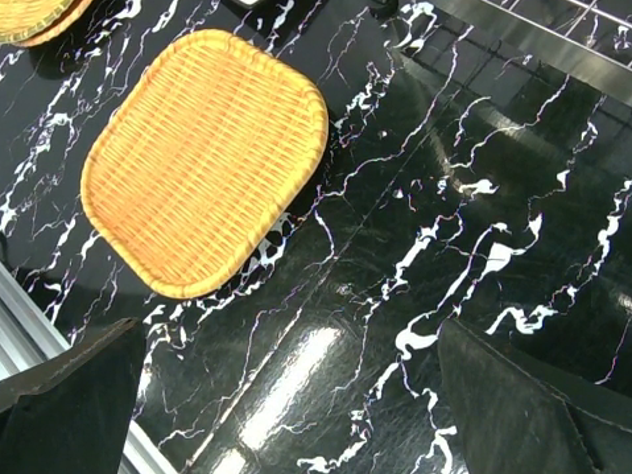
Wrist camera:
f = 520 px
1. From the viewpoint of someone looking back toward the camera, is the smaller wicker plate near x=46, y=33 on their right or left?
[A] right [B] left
[A] right
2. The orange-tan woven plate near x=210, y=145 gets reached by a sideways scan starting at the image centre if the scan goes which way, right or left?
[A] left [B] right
[A] left
